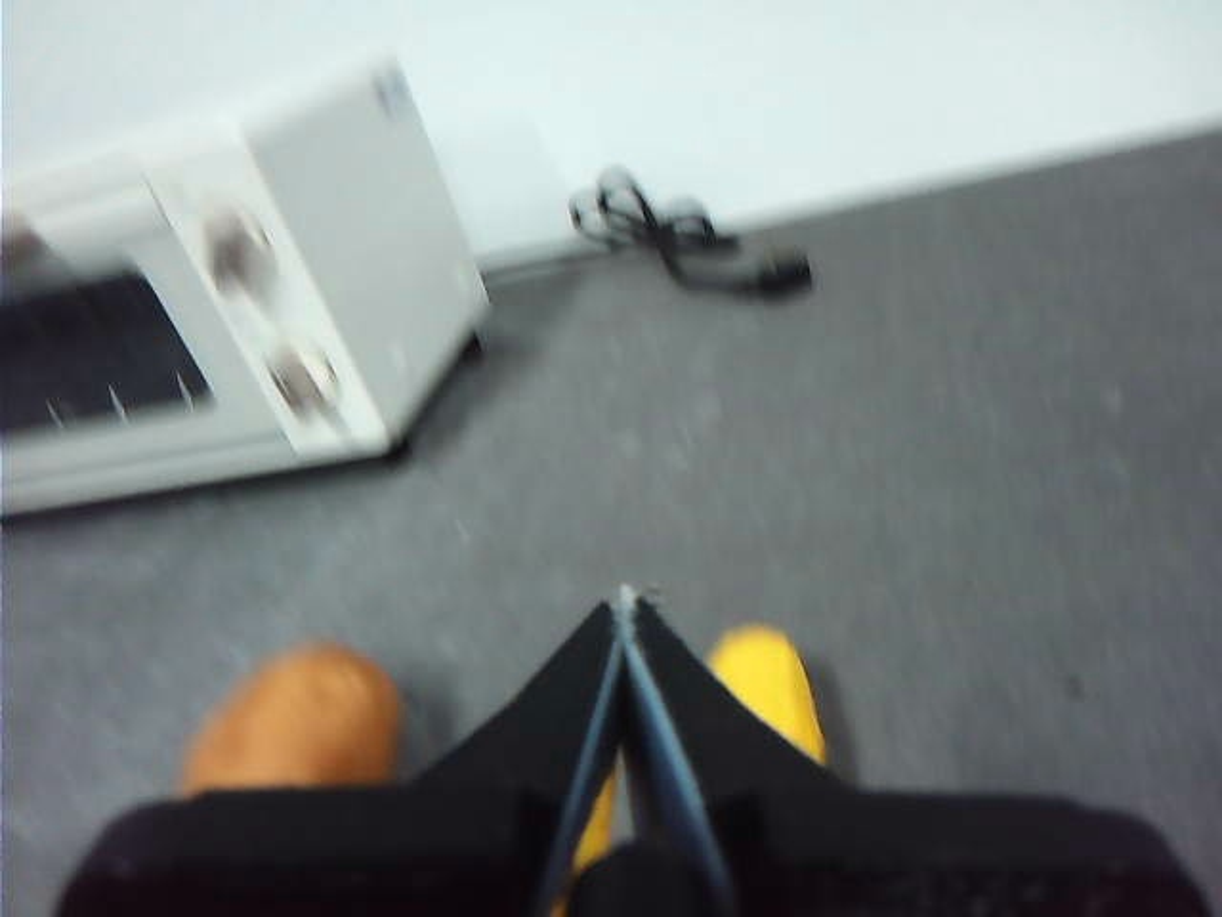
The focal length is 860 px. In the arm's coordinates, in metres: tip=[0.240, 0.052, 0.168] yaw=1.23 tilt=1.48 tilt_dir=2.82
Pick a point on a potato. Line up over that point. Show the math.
Potato: at (298, 719)
Spot straight below the gripper: below the image
Gap right in the image ≈ -0.134 m
Gap up in the image ≈ 0.113 m
Image right, in the arm's axes = (cos(yaw), sin(yaw)) = (cos(1.23), sin(1.23)) = (0.334, 0.942)
Image up, in the arm's axes = (-sin(yaw), cos(yaw)) = (-0.942, 0.334)
Move = gap right * image right + gap up * image up = -0.134 * (0.334, 0.942) + 0.113 * (-0.942, 0.334) = (-0.151, -0.088) m
Goal = tip + move = (0.240, 0.052) + (-0.151, -0.088) = (0.089, -0.036) m
Distance to move = sqrt((-0.151)^2 + (-0.088)^2) = 0.175 m
Lined up before moving (within 0.02 m)? 0.175 >= 0.02, so no
